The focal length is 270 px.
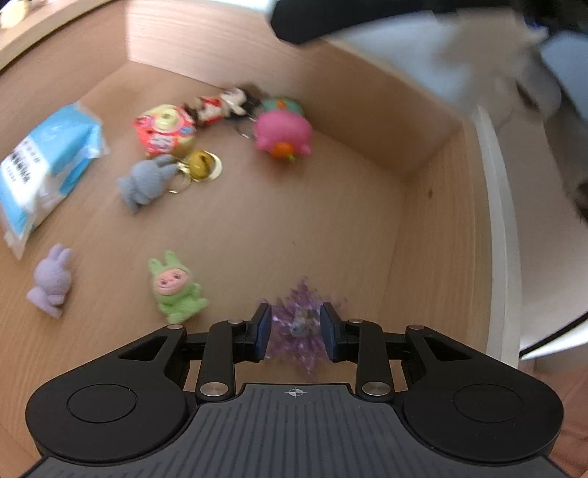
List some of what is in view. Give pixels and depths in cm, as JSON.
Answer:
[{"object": "open wooden drawer", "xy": [257, 221], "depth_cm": 19.8}, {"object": "small purple spiky trinket", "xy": [300, 313], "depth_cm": 17.9}]

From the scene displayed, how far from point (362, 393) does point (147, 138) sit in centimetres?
21.7

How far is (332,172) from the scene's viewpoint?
0.772 feet

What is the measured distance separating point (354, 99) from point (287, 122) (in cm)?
6.4

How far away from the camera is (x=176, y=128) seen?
191mm

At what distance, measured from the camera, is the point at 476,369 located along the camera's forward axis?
6.1 centimetres

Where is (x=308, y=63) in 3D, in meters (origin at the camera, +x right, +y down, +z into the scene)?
(0.013, -0.156, 0.201)

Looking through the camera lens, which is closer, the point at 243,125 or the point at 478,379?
the point at 478,379

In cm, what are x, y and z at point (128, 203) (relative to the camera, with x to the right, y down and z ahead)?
(-11.4, -2.8, 16.5)

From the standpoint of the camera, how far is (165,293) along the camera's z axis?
5.89 inches

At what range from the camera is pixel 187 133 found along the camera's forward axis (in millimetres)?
194

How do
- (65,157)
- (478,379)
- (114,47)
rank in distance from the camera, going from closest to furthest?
(478,379) < (65,157) < (114,47)

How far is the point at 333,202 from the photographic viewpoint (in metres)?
0.223

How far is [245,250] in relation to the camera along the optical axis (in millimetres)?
186

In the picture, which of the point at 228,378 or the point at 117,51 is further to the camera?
the point at 117,51

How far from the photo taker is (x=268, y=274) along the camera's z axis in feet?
0.604

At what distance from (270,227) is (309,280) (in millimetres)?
47

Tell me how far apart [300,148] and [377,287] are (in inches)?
4.93
